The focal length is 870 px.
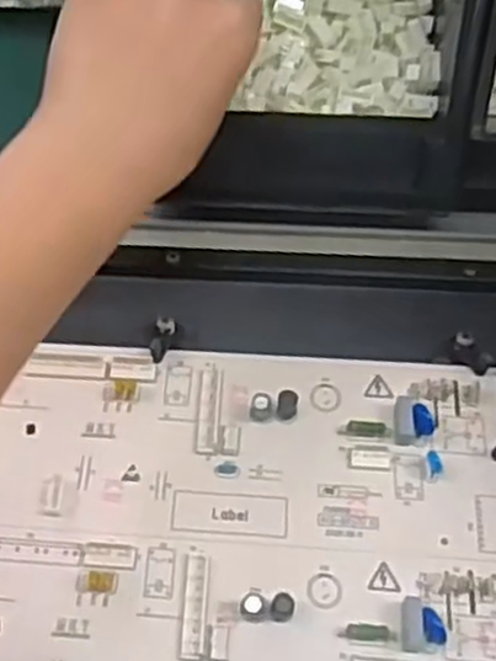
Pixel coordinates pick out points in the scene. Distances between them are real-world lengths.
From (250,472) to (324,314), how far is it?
82 mm

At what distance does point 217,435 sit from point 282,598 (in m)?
0.072

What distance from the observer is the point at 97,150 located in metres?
0.280

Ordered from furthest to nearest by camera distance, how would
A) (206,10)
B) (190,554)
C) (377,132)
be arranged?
1. (377,132)
2. (190,554)
3. (206,10)

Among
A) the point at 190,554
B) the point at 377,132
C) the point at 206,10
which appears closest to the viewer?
the point at 206,10

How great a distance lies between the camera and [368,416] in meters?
0.377

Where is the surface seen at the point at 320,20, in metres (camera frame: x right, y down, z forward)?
(0.034, -0.149, 0.418)

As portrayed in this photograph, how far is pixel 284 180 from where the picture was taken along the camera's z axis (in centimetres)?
39.4

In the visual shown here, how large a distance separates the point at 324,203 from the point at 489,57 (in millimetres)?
91

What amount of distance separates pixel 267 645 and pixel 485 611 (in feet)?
0.277

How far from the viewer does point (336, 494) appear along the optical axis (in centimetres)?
36.1

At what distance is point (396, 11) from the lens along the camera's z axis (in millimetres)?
411

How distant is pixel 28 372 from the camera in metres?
0.381

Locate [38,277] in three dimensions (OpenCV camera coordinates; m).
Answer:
(-0.066, -0.017, 0.267)

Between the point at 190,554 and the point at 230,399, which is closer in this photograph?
the point at 190,554

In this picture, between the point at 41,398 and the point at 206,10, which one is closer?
the point at 206,10

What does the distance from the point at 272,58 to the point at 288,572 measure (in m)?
0.237

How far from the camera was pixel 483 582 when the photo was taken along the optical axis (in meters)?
0.346

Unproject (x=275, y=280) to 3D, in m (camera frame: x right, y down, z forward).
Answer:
(0.012, -0.023, 0.402)

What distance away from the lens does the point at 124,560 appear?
1.131 ft

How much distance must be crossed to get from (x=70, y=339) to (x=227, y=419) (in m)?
0.079

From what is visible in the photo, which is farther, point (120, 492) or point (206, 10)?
point (120, 492)

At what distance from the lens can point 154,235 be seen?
0.411 m
